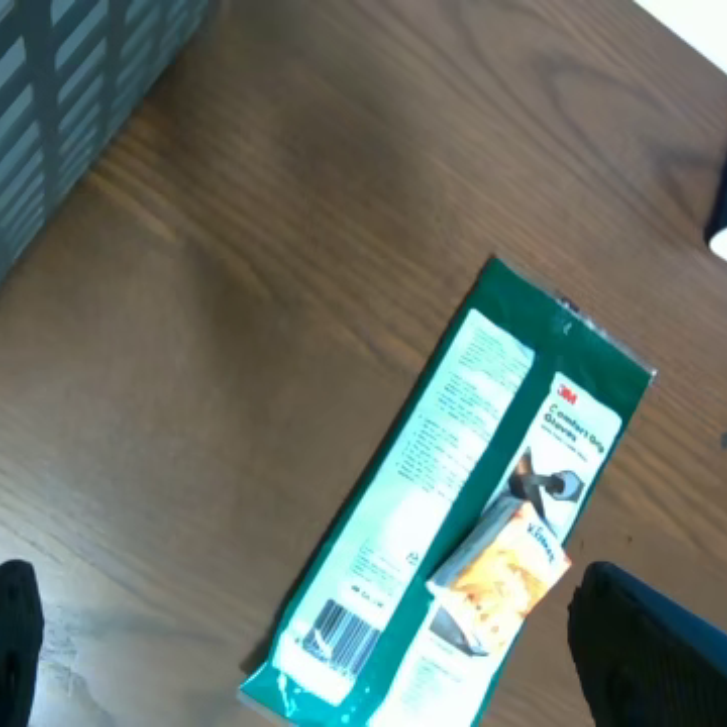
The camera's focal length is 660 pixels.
To slide the barcode horizontally in the image until it touches the package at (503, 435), which way does the barcode move, left or right?
Answer: right
If a person looks straight into the lens, is the package on their left side relative to the barcode?
Answer: yes
Reading the photo as a north-up map, which of the barcode or the package would you reach first when walking in from its northern edge?
Answer: the package
